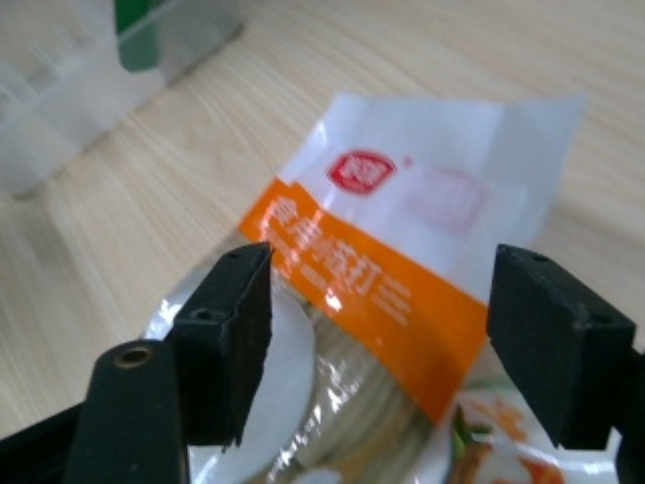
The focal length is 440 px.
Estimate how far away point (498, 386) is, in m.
0.139
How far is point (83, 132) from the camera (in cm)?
29.2
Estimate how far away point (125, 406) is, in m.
0.056
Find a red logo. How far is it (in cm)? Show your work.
Location: (361, 174)
Edge pixels: (343, 189), (378, 153)
Size in the image = √((378 - 343)² + (189 - 153)²) = 50 px
Actual size ≈ 2.3 cm
Distance = focal length · actual size / size in the image = 440 · 2.3 / 50 = 20.2 cm
